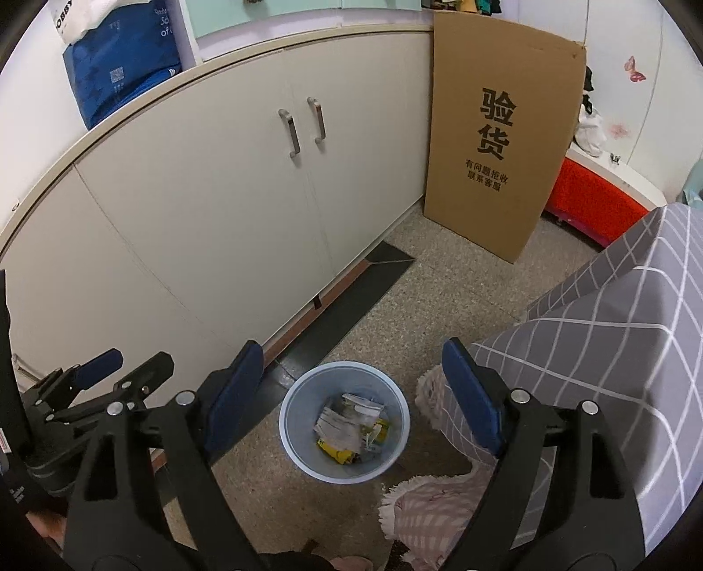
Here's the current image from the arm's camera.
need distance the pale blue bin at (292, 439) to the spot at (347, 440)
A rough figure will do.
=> Around 6 inches.
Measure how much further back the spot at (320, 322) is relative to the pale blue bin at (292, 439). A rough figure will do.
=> By about 17 inches.
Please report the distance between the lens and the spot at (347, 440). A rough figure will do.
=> The camera is 22 inches from the spot at (347, 440).
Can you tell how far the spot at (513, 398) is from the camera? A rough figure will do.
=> It's about 3 inches away.
